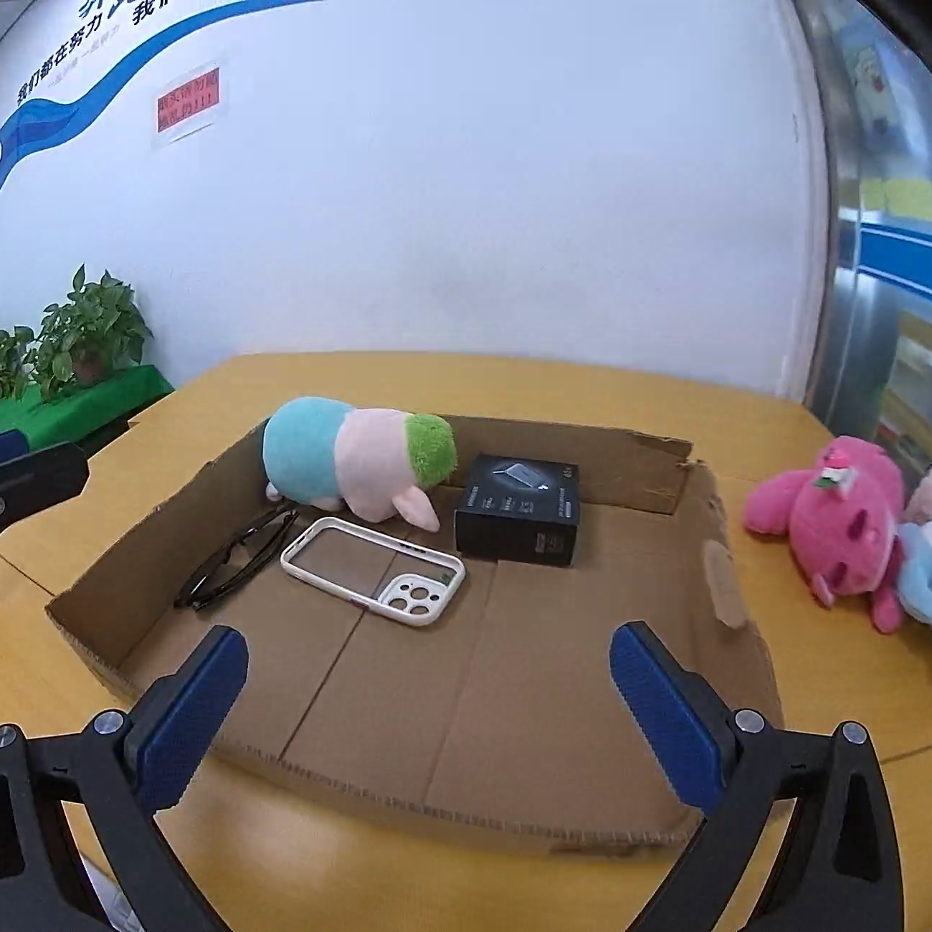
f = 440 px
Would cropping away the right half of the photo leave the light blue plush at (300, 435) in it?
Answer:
Yes.
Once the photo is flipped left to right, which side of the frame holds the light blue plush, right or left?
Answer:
Right.
